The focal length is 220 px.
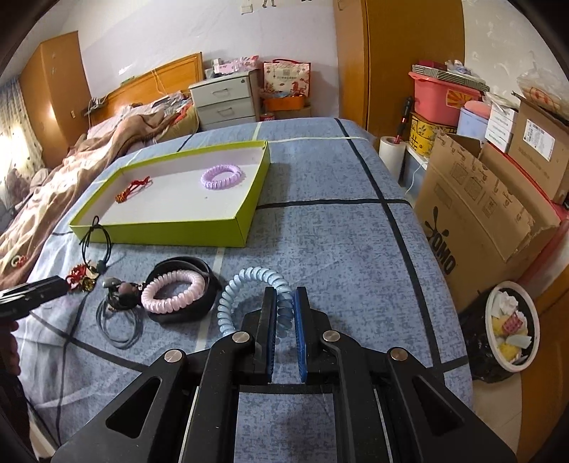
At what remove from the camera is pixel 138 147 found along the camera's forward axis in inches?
29.45

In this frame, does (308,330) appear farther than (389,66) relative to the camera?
No

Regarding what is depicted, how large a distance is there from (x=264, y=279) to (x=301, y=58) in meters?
1.80

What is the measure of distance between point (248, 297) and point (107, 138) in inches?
63.70

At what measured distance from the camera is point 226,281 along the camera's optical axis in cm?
16.2

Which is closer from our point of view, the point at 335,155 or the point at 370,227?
the point at 370,227

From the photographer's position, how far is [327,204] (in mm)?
209

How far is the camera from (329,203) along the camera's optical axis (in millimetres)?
210

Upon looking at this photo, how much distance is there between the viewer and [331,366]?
2.61 inches

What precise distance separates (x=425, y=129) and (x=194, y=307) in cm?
104.0

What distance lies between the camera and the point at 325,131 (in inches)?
13.36

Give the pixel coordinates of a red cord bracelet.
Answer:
(132, 189)

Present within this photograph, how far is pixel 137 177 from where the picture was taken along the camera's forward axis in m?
0.31

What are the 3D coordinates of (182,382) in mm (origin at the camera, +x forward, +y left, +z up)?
(55, 33, -46)

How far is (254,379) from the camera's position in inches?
2.48

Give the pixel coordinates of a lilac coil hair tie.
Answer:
(221, 176)

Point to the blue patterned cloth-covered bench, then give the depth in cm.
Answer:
(320,228), 18.9 cm

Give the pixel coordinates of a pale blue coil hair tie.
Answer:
[248, 285]

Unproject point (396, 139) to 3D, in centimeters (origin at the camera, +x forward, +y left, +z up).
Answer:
(89.9, -56.2, 49.2)

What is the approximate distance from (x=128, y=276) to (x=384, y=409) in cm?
22.3

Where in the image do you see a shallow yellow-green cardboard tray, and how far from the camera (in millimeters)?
(199, 228), 169 millimeters

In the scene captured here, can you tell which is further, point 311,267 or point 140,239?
point 140,239

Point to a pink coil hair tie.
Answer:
(173, 291)
